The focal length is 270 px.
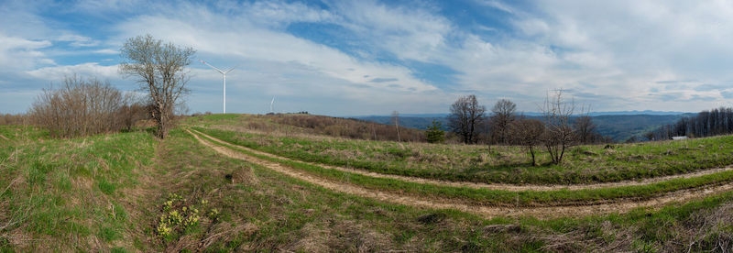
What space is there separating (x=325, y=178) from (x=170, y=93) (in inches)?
996

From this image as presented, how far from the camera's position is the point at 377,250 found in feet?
17.2

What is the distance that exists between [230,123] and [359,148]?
180 ft

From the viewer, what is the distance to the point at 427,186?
10.2 metres

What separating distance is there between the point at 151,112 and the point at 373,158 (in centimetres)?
2495

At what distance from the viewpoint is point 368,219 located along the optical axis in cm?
711

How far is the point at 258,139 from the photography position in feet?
77.2

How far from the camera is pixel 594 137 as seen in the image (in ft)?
204

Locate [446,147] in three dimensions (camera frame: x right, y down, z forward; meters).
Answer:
(6.17, 1.59, 20.84)

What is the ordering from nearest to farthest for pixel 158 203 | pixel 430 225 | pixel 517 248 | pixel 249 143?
pixel 517 248
pixel 430 225
pixel 158 203
pixel 249 143

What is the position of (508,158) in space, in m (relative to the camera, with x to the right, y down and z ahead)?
(7.47, 1.66, 14.20)

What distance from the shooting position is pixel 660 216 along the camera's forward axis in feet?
20.1

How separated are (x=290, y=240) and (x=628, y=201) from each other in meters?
9.86

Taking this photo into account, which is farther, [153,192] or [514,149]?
[514,149]

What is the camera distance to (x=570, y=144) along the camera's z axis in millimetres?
13602

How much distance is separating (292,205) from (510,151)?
569 inches

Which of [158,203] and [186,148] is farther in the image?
[186,148]

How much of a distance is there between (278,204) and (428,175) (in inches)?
259

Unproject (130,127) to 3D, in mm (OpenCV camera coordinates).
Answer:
(-27311, 159, 31359)

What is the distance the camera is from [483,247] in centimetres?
532

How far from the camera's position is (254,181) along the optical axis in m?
9.73

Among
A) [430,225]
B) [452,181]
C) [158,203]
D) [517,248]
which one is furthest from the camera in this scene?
[452,181]

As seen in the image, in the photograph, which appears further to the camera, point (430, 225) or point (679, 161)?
point (679, 161)
